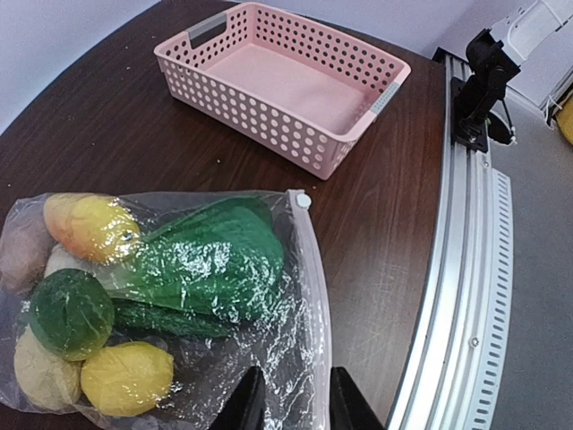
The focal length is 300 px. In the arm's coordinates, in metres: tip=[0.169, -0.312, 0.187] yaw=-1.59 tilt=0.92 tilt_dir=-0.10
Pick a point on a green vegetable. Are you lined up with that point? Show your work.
Green vegetable: at (70, 306)
Going straight down, the gripper lands at: (277, 376)
Gap right in the picture ≈ -0.152 m
Gap up in the picture ≈ 0.029 m
Picture right, in the arm's axes = (cos(yaw), sin(yaw)) = (cos(-1.59), sin(-1.59)) = (-0.019, -1.000)
Picture up, in the arm's axes = (-sin(yaw), cos(yaw)) = (1.000, -0.019)
Move = gap right × picture right + gap up × picture up = -0.152 × (-0.019, -1.000) + 0.029 × (1.000, -0.019) = (0.032, 0.151) m
Target = tip + move = (0.169, -0.312) + (0.032, 0.151) = (0.201, -0.161) m
Length of the move = √(0.032² + 0.151²) = 0.154 m
Lined up (within 0.02 m)? 0.154 ≥ 0.02, so no
